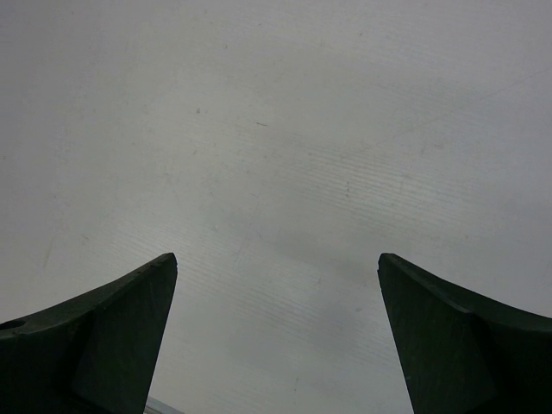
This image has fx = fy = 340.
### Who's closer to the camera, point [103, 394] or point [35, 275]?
point [103, 394]

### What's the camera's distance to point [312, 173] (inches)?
around 11.5 inches

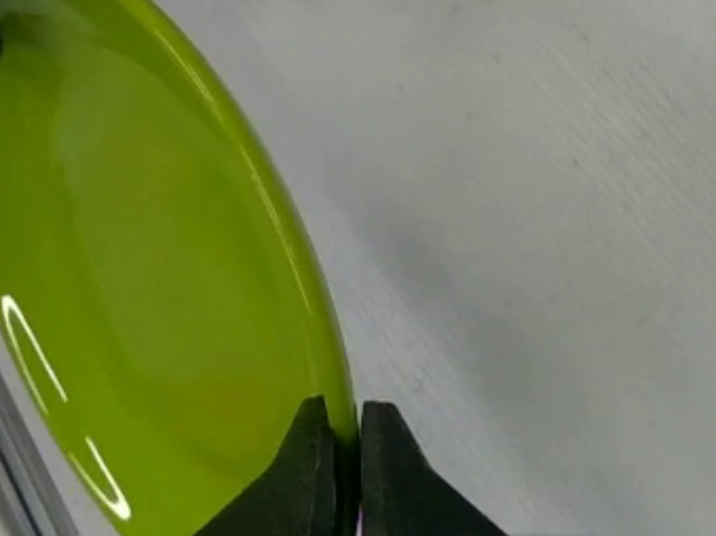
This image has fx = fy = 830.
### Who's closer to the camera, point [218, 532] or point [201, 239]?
point [218, 532]

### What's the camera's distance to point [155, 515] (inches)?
around 8.1 inches

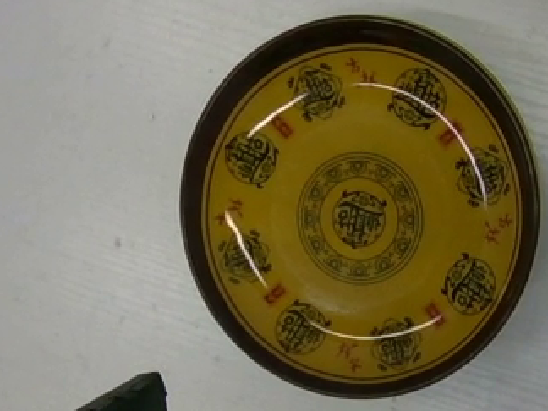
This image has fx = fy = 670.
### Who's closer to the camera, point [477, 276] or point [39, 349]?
point [477, 276]

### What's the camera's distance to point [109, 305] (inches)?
around 13.6 inches

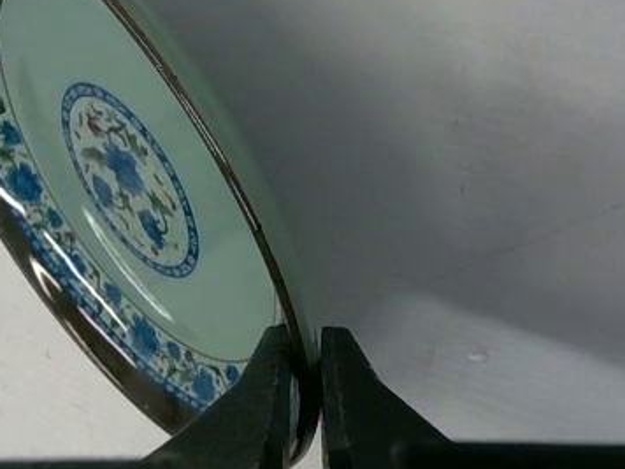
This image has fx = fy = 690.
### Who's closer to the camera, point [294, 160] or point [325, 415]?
point [325, 415]

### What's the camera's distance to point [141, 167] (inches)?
around 7.1 inches

